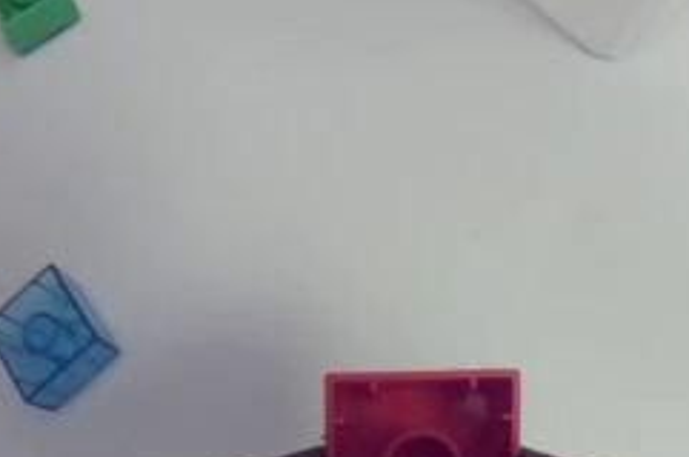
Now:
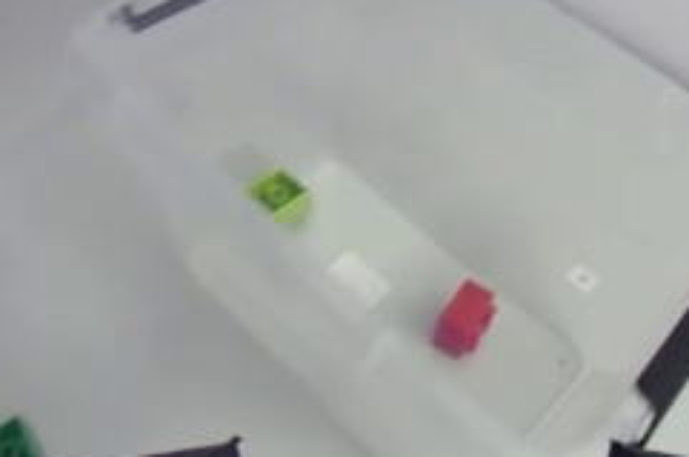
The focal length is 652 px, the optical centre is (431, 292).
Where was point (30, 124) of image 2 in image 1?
out of view
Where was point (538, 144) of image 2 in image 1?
out of view
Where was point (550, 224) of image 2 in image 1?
out of view
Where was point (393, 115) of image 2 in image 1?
out of view
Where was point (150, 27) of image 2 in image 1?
out of view
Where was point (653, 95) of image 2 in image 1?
out of view
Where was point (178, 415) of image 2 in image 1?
out of view
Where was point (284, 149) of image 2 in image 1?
out of view
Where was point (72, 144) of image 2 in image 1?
out of view
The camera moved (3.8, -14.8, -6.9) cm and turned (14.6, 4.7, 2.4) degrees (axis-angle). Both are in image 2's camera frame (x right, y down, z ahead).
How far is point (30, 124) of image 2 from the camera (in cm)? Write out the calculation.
In image 1: out of view, so can't triangulate
Depth by eye: about 43.7 cm
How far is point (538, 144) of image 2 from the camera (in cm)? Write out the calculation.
In image 1: out of view, so can't triangulate
Depth by eye: about 32.6 cm
